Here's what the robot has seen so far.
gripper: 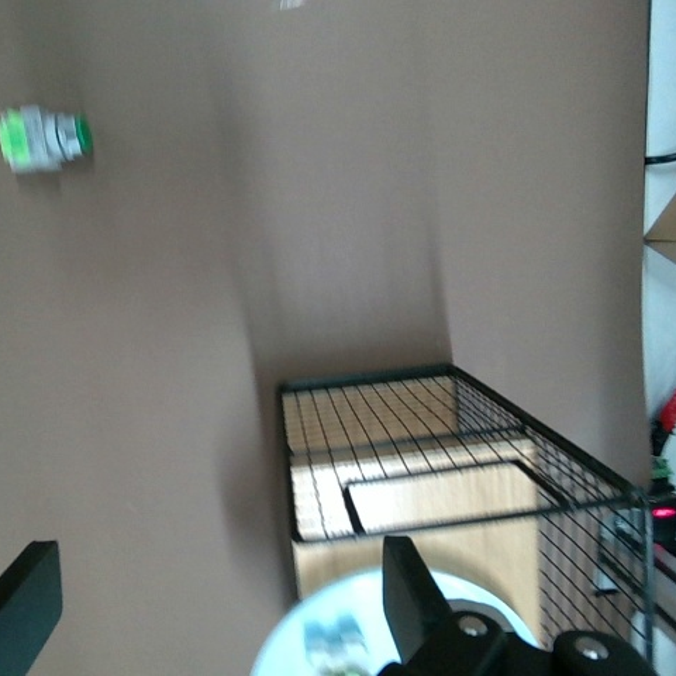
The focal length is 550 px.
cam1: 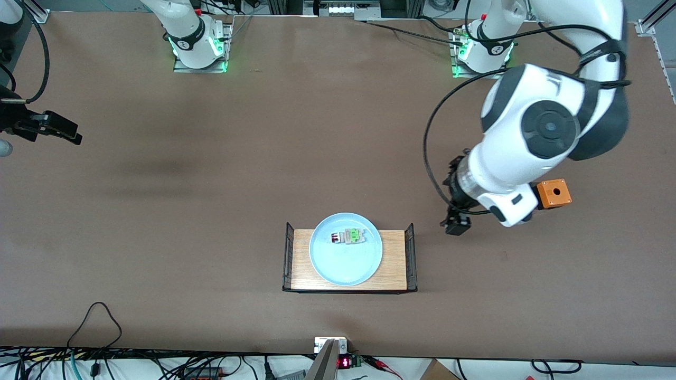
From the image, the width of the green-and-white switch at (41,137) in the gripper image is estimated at 4.6 centimeters.
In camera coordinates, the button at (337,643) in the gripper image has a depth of 33.0 centimeters.
